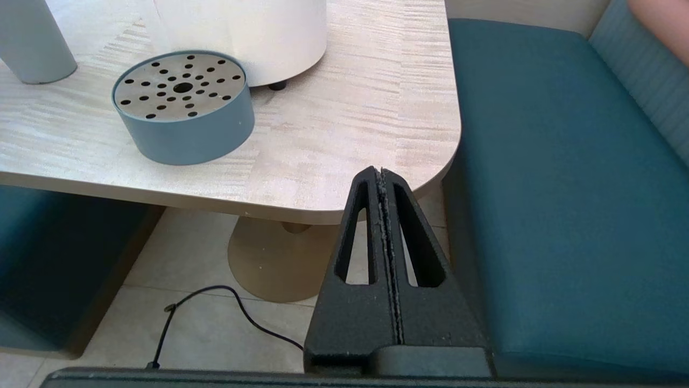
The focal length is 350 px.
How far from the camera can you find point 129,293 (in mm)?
1016

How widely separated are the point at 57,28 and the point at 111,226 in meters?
0.660

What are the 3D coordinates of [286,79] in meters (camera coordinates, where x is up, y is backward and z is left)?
(0.139, -0.421, 0.071)

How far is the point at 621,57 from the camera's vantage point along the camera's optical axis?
1116mm

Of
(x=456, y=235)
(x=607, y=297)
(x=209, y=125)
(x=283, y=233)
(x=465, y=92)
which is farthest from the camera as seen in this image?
(x=283, y=233)

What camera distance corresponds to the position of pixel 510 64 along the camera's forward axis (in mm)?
1085

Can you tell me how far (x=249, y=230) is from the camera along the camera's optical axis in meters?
1.159

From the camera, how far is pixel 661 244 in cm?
65.8

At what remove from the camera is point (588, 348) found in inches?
20.98

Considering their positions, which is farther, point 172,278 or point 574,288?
point 172,278

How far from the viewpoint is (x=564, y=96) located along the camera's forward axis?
980mm

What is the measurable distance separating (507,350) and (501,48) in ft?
3.246

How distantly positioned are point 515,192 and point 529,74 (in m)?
0.518

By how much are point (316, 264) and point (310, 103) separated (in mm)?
763

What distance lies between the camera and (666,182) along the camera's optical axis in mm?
768

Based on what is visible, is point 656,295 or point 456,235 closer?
point 656,295

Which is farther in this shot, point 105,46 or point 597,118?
point 597,118

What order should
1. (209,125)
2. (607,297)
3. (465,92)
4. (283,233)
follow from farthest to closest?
(283,233) > (465,92) > (607,297) > (209,125)

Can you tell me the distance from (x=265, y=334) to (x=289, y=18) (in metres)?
0.835

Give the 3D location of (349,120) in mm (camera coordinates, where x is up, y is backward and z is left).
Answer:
(80, -376, -5)

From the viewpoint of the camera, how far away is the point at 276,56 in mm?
372

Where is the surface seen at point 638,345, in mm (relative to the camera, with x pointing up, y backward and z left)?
(-236, -536, -460)

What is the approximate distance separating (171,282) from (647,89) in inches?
60.10
